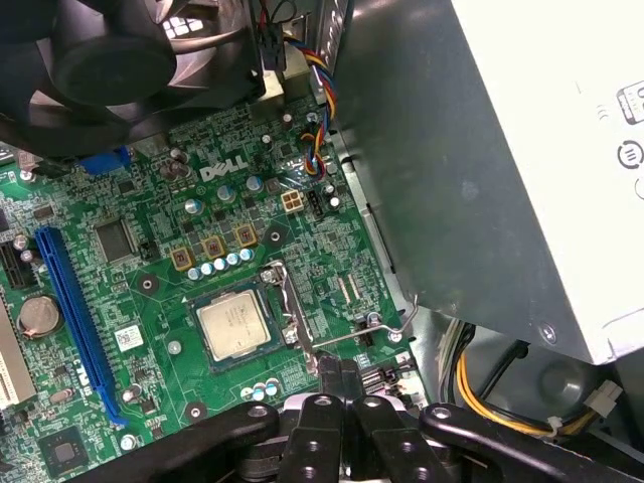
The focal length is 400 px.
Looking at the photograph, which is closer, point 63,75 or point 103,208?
point 63,75

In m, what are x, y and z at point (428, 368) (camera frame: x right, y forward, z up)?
(0.064, 0.237, -0.071)

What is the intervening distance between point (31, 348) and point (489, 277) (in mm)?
233

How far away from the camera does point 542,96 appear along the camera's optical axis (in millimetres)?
89

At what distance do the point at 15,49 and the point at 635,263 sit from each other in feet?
0.57

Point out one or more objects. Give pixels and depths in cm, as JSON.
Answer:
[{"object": "cpu", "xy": [236, 328], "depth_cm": 21.6}, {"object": "motherboard", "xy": [152, 293], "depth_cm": 22.0}]

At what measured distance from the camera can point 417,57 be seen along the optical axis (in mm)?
114

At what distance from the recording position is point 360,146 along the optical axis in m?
0.21

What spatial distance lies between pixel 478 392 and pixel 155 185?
0.23 metres

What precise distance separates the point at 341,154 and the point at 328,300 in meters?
0.09

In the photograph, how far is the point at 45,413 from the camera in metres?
0.21

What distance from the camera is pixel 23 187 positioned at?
0.715 feet

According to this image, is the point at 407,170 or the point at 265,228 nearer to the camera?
the point at 407,170

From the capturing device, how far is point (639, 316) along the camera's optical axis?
0.290 feet

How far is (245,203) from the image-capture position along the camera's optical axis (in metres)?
0.23

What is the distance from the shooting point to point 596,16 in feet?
0.29

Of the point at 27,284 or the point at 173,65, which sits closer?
the point at 173,65

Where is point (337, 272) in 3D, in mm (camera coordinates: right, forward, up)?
(10, 227, -13)
